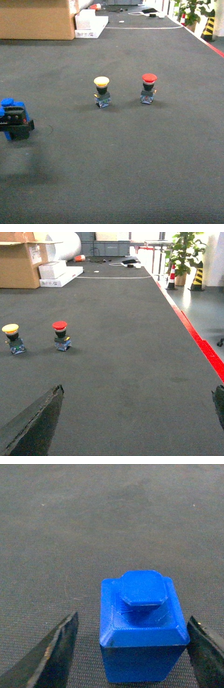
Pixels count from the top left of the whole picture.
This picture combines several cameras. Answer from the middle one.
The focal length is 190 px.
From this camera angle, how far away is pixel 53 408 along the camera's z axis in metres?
0.088

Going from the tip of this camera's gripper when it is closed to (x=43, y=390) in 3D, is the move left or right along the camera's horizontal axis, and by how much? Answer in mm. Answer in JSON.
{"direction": "left", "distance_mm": 159}

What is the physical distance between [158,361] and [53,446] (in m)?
0.314

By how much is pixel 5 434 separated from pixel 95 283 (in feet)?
4.231

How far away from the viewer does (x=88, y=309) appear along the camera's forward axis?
85.3 centimetres

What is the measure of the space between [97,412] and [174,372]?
0.215 m

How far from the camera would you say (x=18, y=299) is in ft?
3.219

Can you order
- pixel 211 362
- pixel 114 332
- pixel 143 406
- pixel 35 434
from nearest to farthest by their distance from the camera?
pixel 35 434, pixel 143 406, pixel 211 362, pixel 114 332

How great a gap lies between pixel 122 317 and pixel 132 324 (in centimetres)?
7.5

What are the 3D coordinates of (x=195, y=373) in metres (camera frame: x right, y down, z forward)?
(0.205, 0.071, 0.448)

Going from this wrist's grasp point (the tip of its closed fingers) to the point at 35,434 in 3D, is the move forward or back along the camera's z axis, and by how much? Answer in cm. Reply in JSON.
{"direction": "back", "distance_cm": 2.6}

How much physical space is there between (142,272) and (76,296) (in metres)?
0.856

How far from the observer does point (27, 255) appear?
1.070 meters

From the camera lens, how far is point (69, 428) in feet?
1.068

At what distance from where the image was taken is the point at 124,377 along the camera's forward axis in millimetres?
439

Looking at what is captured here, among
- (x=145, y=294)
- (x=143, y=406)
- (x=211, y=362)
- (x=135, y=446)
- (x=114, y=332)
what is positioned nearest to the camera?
(x=135, y=446)

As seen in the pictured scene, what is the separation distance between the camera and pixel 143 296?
3.344 ft

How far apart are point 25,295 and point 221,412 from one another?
1.131m

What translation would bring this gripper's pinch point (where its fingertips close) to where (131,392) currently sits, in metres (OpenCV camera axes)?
(0.029, 0.079, 0.295)

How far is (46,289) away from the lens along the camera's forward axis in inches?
45.33

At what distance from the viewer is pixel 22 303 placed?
3.023ft

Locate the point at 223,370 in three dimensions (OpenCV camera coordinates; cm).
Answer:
(28.3, 6.8, 46.0)

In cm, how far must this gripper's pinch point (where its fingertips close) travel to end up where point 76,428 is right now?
26.6

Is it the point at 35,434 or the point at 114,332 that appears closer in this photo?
the point at 35,434

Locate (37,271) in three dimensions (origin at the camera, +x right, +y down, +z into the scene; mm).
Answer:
(-451, -441, 1166)

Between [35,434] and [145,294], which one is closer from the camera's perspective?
[35,434]

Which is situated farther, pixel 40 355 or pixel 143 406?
pixel 40 355
